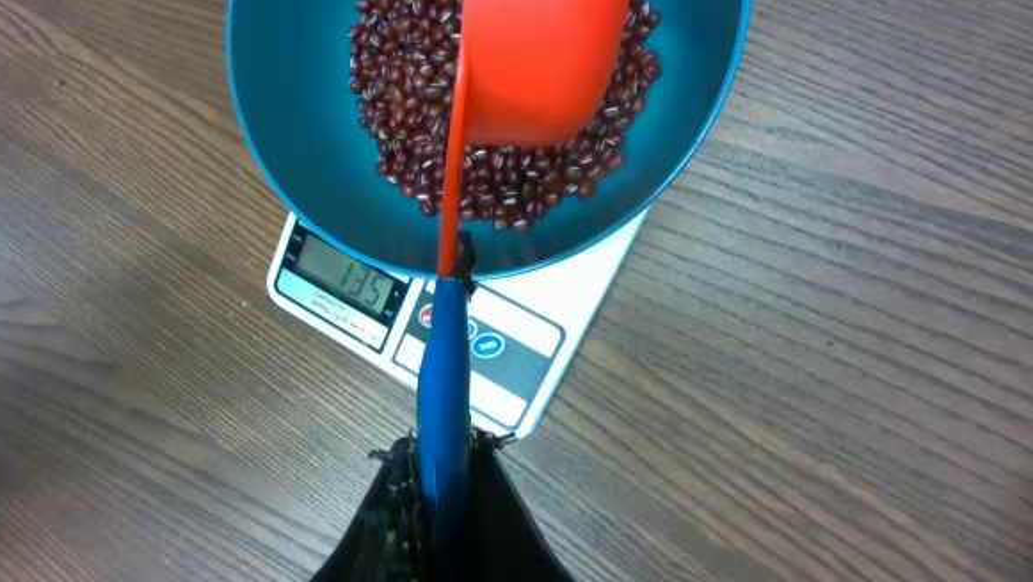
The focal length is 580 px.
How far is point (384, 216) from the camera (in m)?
0.213
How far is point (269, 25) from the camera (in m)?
0.212
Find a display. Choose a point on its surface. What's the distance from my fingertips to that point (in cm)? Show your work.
Where the fingertips would meet: pixel (458, 471), depth: about 9.5 cm
Display: pixel (360, 285), depth: about 28.0 cm
Ahead = object depth - fingertip depth = 28.0 - 9.5 = 18.5 cm
Right of the fingertips: about -4.8 cm
Down from the fingertips: about -2.2 cm
Total distance = sqrt(ahead^2 + right^2 + down^2) = sqrt(18.5^2 + (-4.8)^2 + (-2.2)^2) = 19.2 cm
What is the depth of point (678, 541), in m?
0.256
